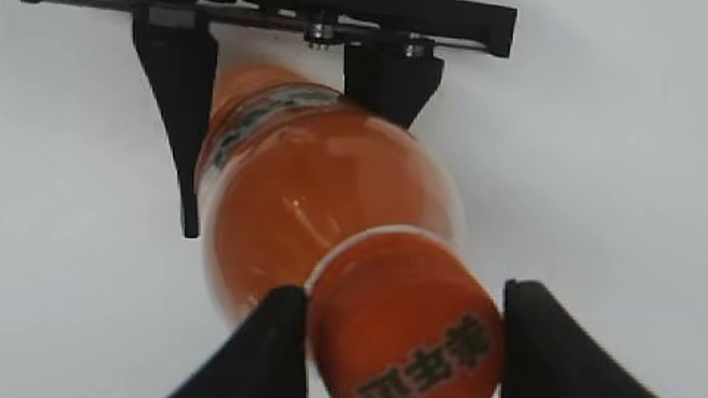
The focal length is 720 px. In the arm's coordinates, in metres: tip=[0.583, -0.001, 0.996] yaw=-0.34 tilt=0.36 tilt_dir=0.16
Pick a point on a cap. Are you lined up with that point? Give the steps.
Cap: pixel (405, 341)
Where the gripper would land: (410, 342)
Error right in the picture ~ -0.005 m
Error up in the picture ~ 0.006 m
Picture right, in the arm's axes = (cos(yaw), sin(yaw)) = (cos(-0.34), sin(-0.34)) = (0.943, -0.333)
Picture up, in the arm's axes = (-sin(yaw), cos(yaw)) = (0.333, 0.943)
Move = error right * picture right + error up * picture up = -0.005 * (0.943, -0.333) + 0.006 * (0.333, 0.943) = (-0.003, 0.007) m
Goal = tip + move = (0.583, -0.001) + (-0.003, 0.007) = (0.580, 0.006) m
Length of the move = sqrt((-0.003)**2 + 0.007**2) = 0.008 m
Lined up (within 0.02 m)? 0.008 < 0.02, so yes
